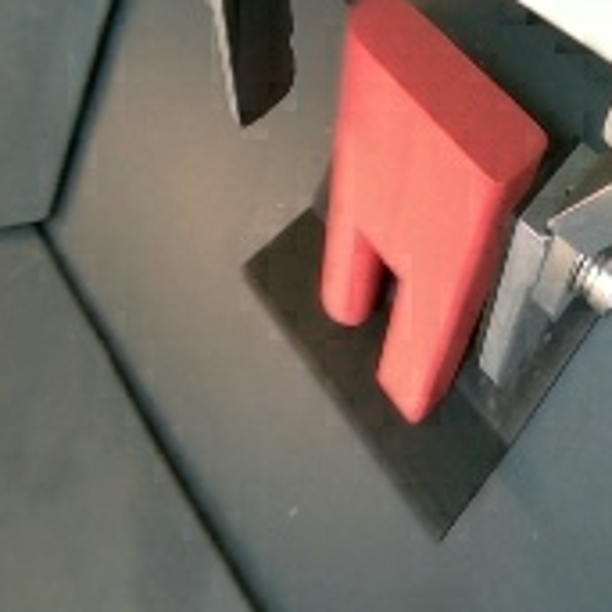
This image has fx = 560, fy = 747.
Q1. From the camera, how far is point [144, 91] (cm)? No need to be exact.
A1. 33 cm

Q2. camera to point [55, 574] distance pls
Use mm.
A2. 312 mm

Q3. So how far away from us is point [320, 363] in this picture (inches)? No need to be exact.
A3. 9 in

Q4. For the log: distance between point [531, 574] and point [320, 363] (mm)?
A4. 107 mm

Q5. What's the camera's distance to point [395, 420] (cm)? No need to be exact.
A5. 22 cm

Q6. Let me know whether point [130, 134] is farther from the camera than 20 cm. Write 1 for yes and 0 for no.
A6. 1

